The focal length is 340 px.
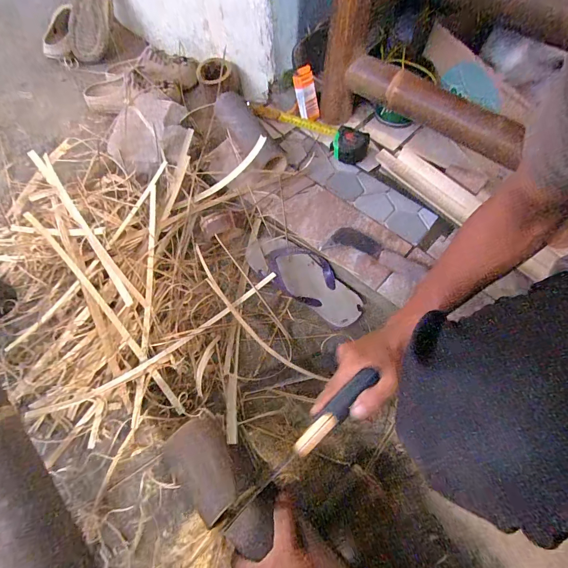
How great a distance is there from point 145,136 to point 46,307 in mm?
419

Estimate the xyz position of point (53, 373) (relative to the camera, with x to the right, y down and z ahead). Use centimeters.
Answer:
(-38.9, 15.1, 56.5)

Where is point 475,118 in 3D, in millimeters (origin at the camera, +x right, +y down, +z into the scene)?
(356, -307, 621)

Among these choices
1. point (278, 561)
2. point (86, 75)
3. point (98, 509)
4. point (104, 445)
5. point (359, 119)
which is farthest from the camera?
point (86, 75)

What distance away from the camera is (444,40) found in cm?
70.8

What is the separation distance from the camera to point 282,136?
2.596 ft

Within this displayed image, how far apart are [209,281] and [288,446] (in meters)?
0.313

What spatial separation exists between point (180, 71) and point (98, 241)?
0.548 m

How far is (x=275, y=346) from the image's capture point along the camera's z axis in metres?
0.610

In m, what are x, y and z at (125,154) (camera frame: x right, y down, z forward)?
(-0.343, -0.281, 0.727)

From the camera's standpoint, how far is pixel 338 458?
53.7 centimetres

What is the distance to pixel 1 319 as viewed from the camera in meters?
0.630

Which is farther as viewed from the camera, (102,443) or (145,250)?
(145,250)

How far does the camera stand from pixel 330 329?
0.634 m

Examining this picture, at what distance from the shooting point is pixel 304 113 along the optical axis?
2.596 ft

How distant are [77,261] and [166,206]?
0.643 feet

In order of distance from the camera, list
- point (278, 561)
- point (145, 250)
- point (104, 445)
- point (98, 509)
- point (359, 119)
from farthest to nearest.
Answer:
point (359, 119) > point (145, 250) > point (104, 445) > point (98, 509) > point (278, 561)

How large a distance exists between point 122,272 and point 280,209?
33.4cm

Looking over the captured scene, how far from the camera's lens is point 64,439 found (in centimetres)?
53.3

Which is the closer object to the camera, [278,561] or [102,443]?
[278,561]

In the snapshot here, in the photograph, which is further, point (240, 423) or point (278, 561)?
point (240, 423)

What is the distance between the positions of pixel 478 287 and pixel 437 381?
0.430 feet

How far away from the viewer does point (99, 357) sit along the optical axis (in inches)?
22.61
